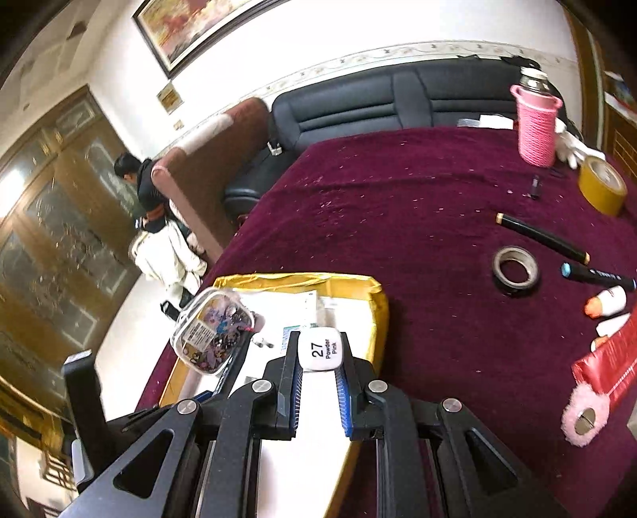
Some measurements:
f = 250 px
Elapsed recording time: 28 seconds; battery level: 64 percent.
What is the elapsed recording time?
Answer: The elapsed recording time is 28 seconds.
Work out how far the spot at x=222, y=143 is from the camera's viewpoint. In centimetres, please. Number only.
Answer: 123.2
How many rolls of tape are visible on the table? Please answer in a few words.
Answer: Two rolls
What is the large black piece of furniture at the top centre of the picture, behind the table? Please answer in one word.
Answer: Sofa
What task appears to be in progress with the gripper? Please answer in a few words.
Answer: Moving a small white object
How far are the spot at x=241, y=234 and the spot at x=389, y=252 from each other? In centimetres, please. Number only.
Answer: 28.3
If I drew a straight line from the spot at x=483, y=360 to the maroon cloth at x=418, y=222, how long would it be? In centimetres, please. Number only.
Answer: 19.7
